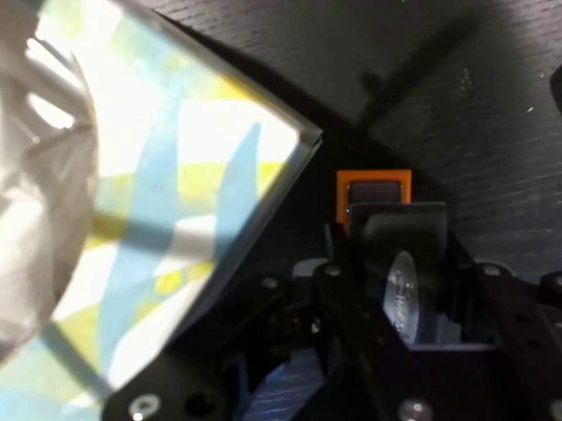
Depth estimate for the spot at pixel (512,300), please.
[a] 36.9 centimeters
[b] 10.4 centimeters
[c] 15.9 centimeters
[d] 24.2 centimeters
b
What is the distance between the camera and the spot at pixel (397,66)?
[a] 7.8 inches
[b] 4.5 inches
a
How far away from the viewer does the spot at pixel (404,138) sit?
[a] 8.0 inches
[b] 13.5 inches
a
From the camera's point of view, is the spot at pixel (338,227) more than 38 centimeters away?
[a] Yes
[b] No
b
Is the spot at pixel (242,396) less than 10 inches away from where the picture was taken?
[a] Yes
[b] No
a
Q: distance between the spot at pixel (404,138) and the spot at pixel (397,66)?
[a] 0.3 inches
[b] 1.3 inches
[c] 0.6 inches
b
